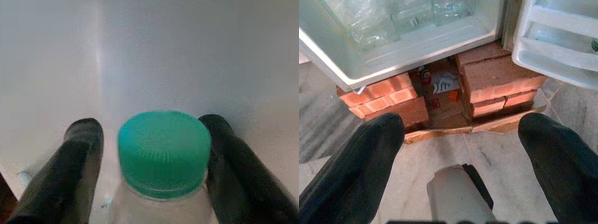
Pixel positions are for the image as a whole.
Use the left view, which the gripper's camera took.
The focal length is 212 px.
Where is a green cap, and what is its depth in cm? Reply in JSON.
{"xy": [164, 153], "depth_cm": 6.7}
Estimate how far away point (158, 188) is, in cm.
7.0
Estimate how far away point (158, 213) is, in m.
0.077
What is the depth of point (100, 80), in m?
0.105
